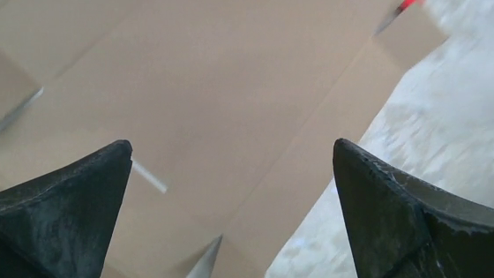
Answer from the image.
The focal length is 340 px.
### Is the cardboard at [207, 13] to the gripper's left or to its right? Format: JSON
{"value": "left"}

### distance camera the cardboard at [207, 13]
(Unit: mm) Format: JSON
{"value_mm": 300}

